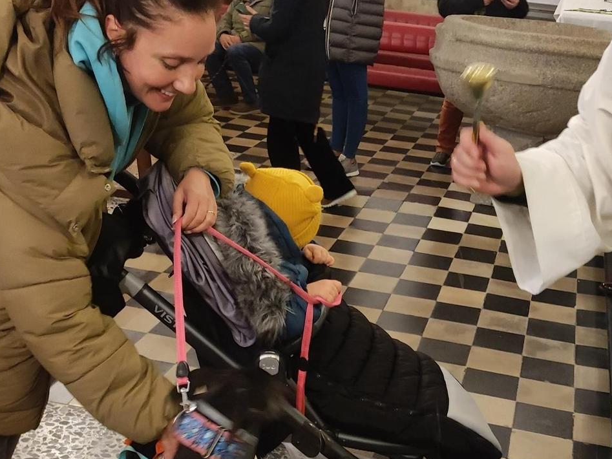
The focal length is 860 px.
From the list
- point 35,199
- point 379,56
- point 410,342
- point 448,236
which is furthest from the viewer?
point 379,56

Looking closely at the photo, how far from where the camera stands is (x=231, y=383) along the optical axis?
1609 millimetres

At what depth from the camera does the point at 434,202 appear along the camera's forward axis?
5.75 metres

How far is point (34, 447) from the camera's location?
9.34 feet

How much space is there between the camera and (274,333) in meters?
1.78

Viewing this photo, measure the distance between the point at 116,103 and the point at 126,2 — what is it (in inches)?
7.2

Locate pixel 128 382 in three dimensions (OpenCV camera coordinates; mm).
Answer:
(-333, 289, 1632)

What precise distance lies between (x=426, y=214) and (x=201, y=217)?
153 inches

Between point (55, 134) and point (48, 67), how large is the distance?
0.39 ft

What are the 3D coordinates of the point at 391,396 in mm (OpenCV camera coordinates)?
(186, 365, 1859)

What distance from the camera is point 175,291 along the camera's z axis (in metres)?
1.68

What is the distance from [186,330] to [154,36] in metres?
0.59

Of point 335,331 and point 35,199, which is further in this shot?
point 335,331

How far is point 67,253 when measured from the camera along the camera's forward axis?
160cm

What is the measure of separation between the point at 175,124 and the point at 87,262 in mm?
427

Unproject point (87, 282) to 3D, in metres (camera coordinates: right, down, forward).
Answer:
(-0.40, 0.10, 1.61)

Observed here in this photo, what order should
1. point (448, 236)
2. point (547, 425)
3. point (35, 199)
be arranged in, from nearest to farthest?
point (35, 199) < point (547, 425) < point (448, 236)

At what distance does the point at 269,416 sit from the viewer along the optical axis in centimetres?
157

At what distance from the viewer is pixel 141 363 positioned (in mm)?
1682

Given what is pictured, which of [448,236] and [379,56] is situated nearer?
[448,236]

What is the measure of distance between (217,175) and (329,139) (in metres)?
5.09

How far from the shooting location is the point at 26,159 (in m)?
1.54

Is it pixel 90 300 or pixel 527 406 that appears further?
pixel 527 406
